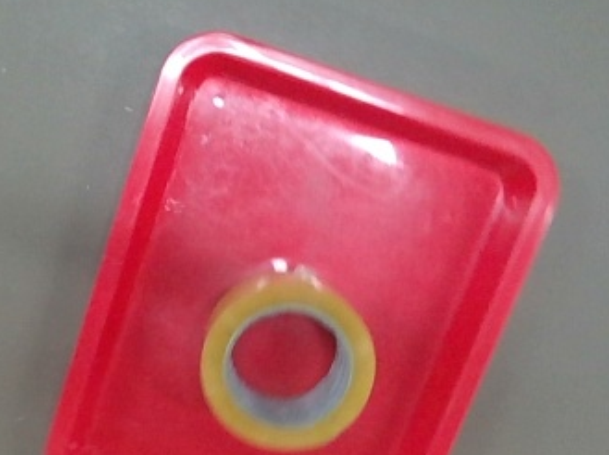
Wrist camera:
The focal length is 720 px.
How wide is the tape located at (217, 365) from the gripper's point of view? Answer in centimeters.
It measures about 11.3 centimeters.

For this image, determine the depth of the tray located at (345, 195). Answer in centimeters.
The tray located at (345, 195) sits about 48.5 centimeters away.

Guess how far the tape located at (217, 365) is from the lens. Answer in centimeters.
It's roughly 46.6 centimeters from the lens.

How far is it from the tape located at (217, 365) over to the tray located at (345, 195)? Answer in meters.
I get 0.144 meters.

